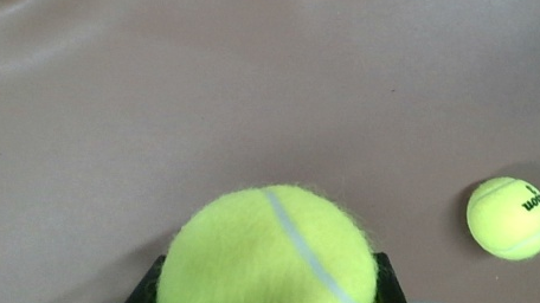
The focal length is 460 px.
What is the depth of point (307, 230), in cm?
12.8
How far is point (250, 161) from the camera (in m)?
0.45
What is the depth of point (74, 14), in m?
0.46
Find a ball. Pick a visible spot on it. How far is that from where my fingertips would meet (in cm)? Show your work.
Where the fingertips would meet: at (272, 271), depth ≈ 16.4 cm
Ball: at (267, 283), depth ≈ 11.4 cm
Ahead = object depth - fingertip depth = 11.4 - 16.4 = -5.0 cm
Right of the fingertips ≈ 0.2 cm
Down from the fingertips ≈ -1.5 cm
Straight-line distance = √(ahead² + right² + down²) = √((-5.0)² + 0.2² + (-1.5)²) = 5.2 cm
